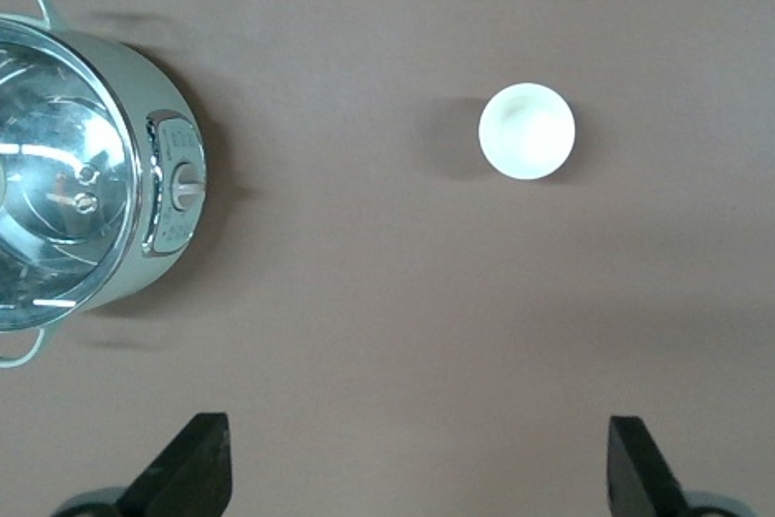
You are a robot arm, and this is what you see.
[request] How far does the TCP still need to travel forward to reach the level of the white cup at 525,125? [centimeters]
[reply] 38.5
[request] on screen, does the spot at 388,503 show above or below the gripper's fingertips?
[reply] below
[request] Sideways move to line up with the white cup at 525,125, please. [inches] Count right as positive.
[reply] +2.6
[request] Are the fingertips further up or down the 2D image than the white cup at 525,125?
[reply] down
